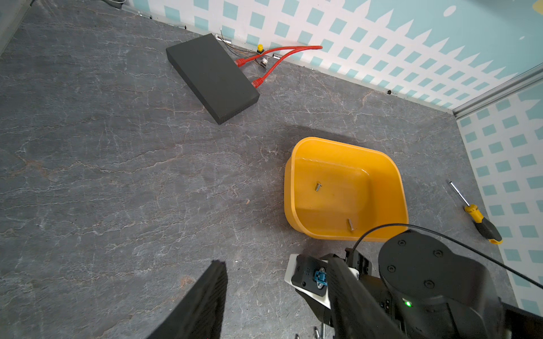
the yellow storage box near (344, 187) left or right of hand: Right
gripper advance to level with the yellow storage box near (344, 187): 28 cm
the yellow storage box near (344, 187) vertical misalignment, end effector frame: Down 14 cm
